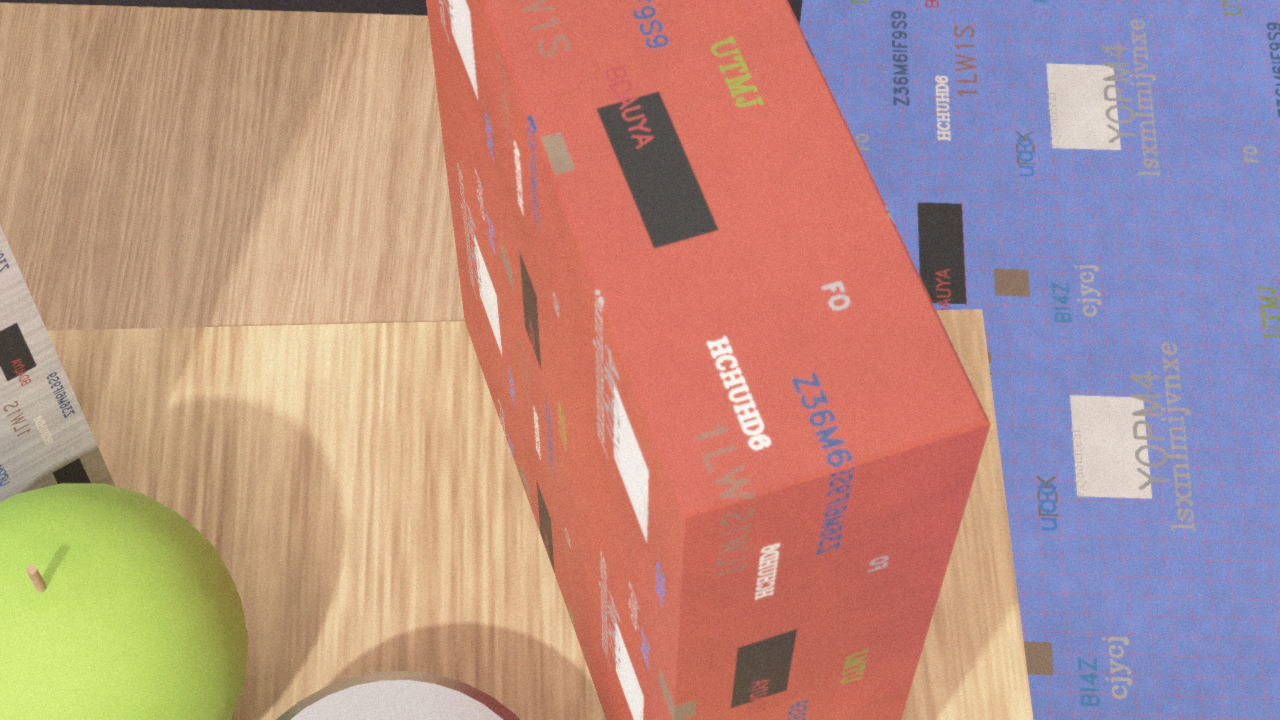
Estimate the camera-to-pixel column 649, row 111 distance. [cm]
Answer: 42 centimeters
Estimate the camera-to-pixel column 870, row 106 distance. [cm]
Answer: 151 centimeters
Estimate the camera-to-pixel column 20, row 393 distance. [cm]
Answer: 55 centimeters
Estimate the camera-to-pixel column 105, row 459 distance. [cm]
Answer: 63 centimeters
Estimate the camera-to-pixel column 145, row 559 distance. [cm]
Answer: 53 centimeters
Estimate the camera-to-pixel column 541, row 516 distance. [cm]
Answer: 60 centimeters
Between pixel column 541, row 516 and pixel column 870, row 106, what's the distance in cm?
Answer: 95 centimeters
